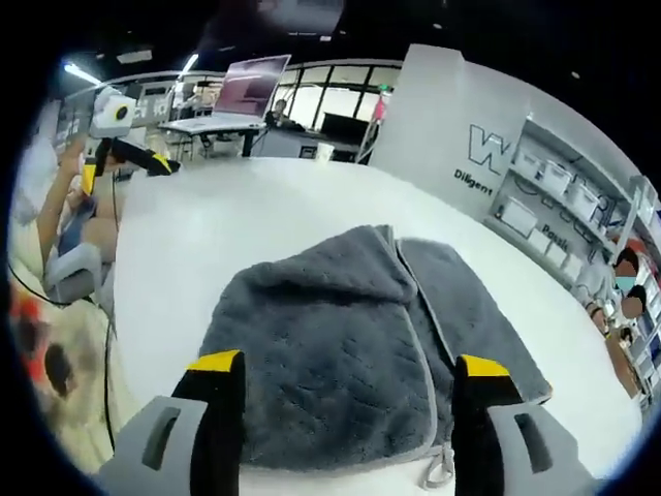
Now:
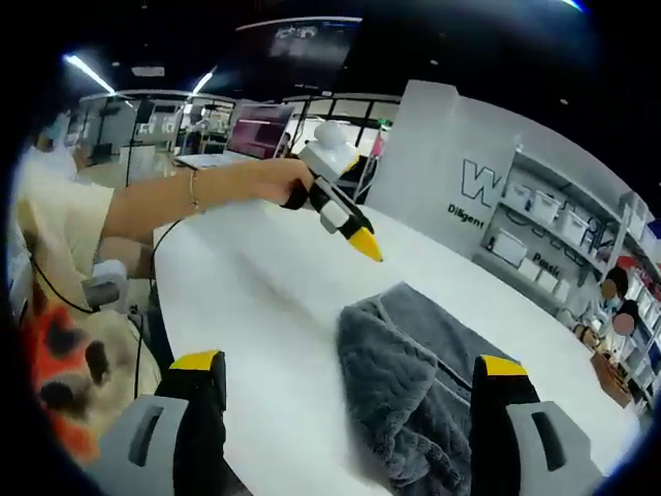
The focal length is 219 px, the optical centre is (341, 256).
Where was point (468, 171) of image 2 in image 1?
[475, 136]
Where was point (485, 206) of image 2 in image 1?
[494, 172]
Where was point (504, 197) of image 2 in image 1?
[514, 164]
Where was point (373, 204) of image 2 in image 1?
[376, 165]
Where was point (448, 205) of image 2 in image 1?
[455, 170]
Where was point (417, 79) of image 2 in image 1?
[419, 42]
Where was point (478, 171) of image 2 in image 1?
[486, 136]
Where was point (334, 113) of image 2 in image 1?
[331, 80]
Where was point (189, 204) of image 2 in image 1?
moved
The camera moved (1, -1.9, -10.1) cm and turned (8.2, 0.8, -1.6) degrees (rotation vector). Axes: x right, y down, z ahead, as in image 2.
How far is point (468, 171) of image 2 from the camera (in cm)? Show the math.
Match in image 1: (475, 136)
Lens distortion: too large to triangulate
Depth ≈ 224.4 cm
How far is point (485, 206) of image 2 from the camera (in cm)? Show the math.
Match in image 1: (494, 172)
Lens distortion: too large to triangulate
Depth ≈ 218.9 cm
